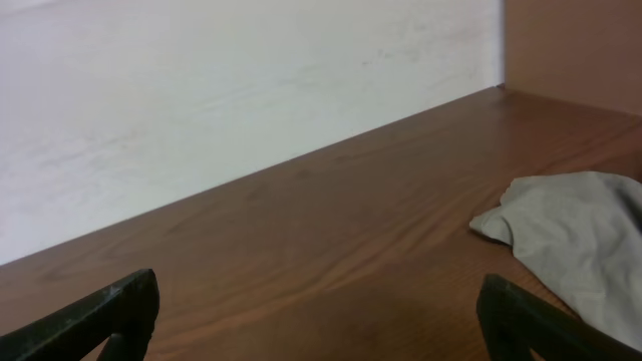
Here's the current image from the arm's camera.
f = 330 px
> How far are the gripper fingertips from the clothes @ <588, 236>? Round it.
~29 centimeters
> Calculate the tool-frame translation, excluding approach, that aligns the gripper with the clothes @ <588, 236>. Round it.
right by 22 centimeters; down by 8 centimeters
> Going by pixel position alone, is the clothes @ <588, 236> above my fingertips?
yes
